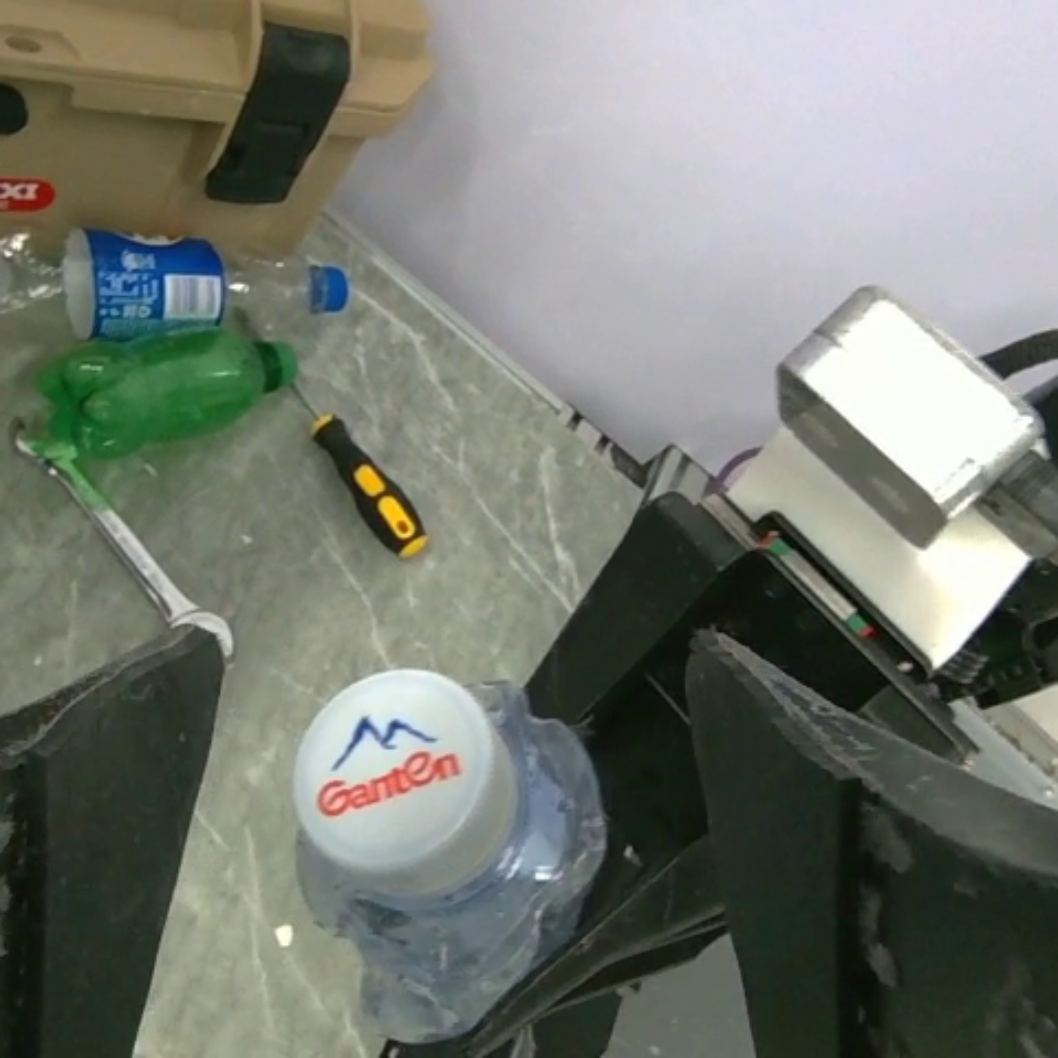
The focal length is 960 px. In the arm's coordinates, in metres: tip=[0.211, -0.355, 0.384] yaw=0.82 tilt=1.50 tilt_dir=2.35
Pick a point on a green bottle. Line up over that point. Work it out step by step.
Green bottle: pixel (162, 395)
Where the gripper would land: (56, 981)
Error right in the image ≈ -0.027 m, ignoring height (the point only appears right of the landing spot because of the viewpoint)
Error up in the image ≈ 0.275 m
Image right, in the arm's axes = (cos(yaw), sin(yaw)) = (cos(0.82), sin(0.82)) = (0.682, 0.731)
Image up, in the arm's axes = (-sin(yaw), cos(yaw)) = (-0.731, 0.682)
Move = error right × image right + error up × image up = -0.027 × (0.682, 0.731) + 0.275 × (-0.731, 0.682) = (-0.219, 0.168) m
Goal = tip + move = (0.211, -0.355) + (-0.219, 0.168) = (-0.008, -0.187) m
Length of the move = √((-0.219)² + 0.168²) = 0.276 m
Lined up before moving (within 0.02 m)? 0.276 ≥ 0.02, so no
